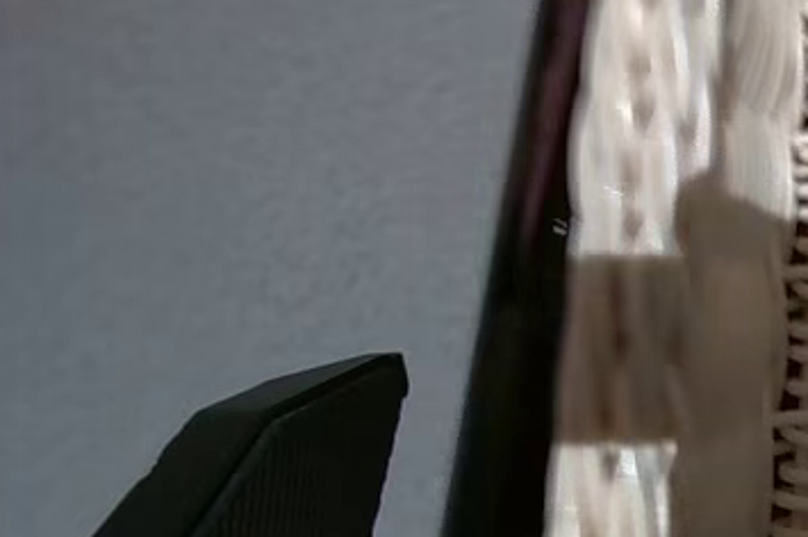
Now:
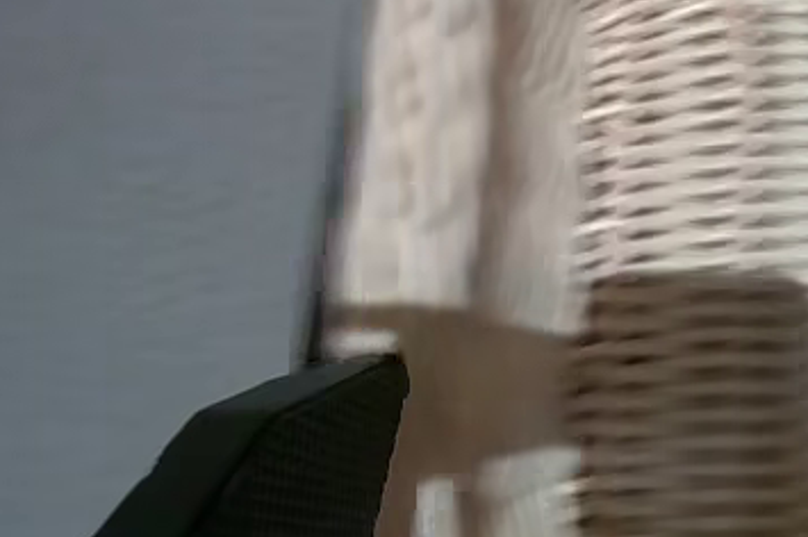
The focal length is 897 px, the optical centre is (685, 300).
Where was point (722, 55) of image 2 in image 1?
out of view
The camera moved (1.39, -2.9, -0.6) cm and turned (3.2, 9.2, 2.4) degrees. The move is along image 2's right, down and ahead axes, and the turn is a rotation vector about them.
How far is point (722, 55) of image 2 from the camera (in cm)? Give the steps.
In image 1: out of view, so can't triangulate
Depth by eye ~ 18.8 cm
